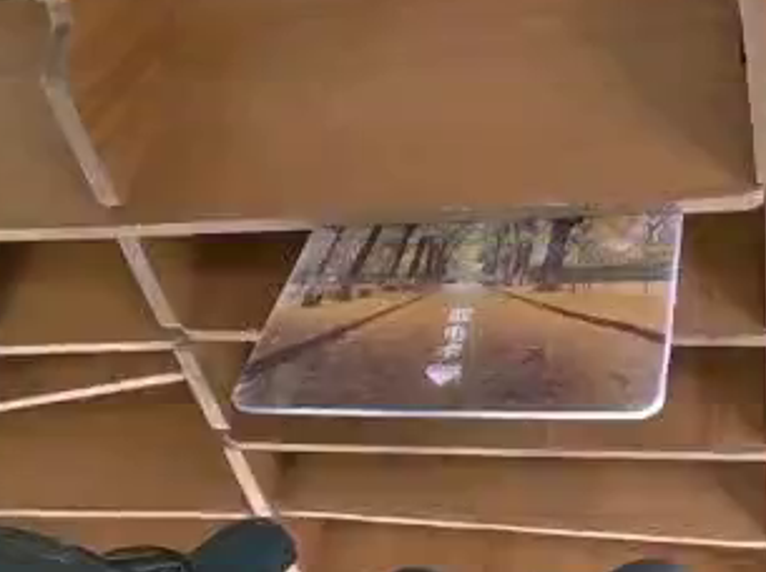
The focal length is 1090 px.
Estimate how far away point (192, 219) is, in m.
0.164
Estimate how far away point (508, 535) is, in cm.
22.7
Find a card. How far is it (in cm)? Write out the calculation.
Pixel: (485, 317)
Edge pixels: (272, 314), (671, 314)
Apparent size = 671 − 272 = 399 px
Actual size ≈ 5.3 cm
Distance = focal length × actual size / apparent size = 1090 × 5.3 / 399 = 14.5 cm
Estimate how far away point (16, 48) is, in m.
0.192
